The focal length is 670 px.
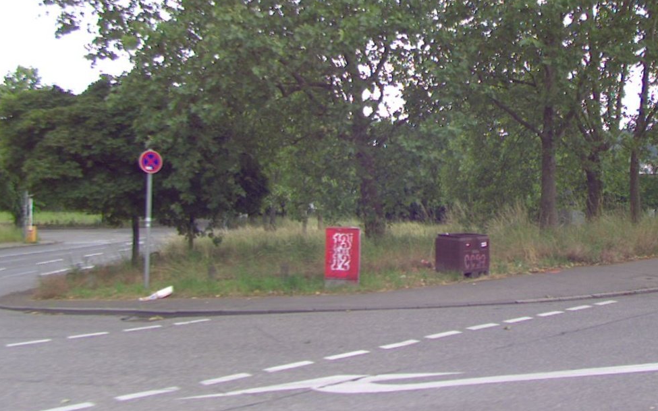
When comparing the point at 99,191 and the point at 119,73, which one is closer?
the point at 119,73

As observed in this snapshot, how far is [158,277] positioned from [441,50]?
7.27 meters

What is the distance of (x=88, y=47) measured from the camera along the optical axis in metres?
16.8

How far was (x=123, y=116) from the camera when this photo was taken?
1640 cm

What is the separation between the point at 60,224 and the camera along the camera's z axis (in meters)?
75.4

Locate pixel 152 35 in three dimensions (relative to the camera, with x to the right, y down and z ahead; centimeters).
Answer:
(-359, -336, 1414)

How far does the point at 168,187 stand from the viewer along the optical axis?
17.0 meters

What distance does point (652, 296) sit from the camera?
10.0 metres

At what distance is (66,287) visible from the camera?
50.2ft

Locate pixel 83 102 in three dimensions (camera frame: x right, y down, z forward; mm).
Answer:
(-5818, -2370, 16705)

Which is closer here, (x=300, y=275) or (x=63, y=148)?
(x=300, y=275)

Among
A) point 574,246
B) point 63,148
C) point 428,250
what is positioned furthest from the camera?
point 63,148

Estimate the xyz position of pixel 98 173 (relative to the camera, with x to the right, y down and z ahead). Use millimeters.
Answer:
(-5464, -754, 16710)

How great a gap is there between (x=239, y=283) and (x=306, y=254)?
320cm

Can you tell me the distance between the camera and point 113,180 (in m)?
16.6

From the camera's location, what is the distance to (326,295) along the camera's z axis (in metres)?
11.0

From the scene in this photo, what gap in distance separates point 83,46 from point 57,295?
5769 millimetres

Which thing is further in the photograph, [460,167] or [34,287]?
[460,167]

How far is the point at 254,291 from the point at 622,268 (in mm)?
7147

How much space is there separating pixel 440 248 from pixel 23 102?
11.2 meters

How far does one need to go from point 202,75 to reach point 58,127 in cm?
385

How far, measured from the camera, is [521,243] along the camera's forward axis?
14361 mm

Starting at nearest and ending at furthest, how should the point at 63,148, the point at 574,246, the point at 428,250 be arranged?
the point at 574,246
the point at 428,250
the point at 63,148
